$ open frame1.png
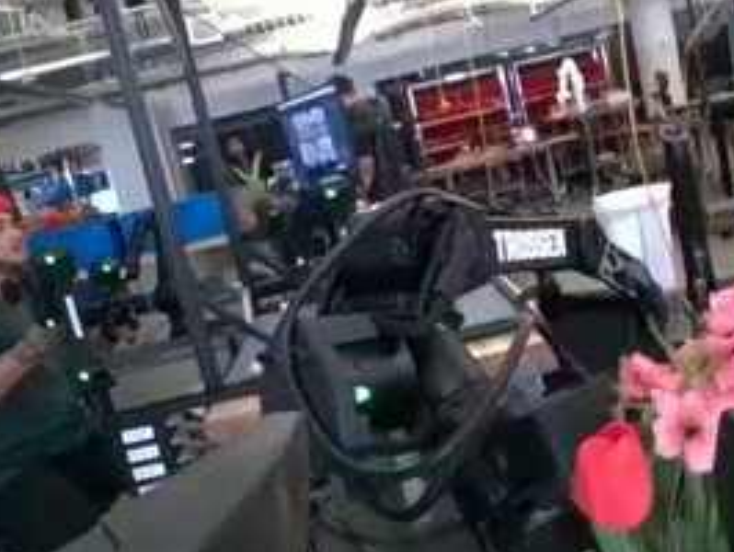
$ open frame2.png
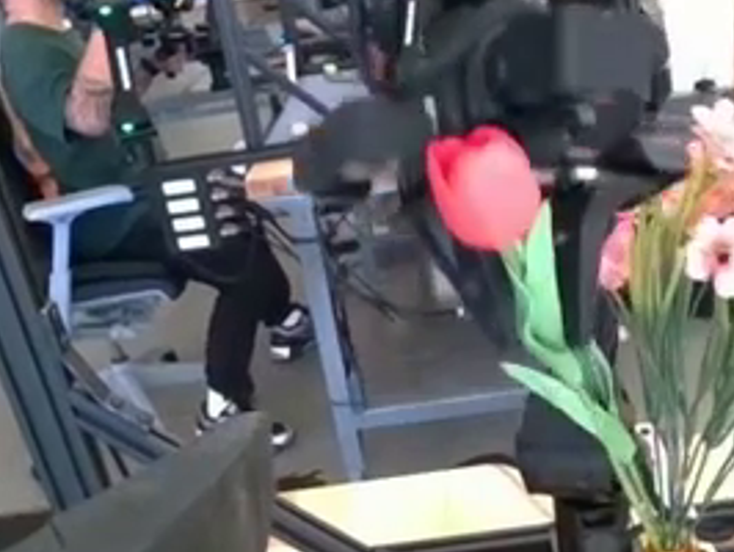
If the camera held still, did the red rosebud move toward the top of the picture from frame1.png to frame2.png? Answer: yes
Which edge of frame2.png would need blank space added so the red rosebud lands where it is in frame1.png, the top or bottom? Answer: top
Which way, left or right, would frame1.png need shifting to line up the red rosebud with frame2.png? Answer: left
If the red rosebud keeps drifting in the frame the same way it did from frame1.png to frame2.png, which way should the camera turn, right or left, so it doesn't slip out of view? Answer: left
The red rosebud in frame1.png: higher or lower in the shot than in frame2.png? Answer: lower
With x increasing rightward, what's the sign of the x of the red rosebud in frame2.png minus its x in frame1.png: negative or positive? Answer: negative
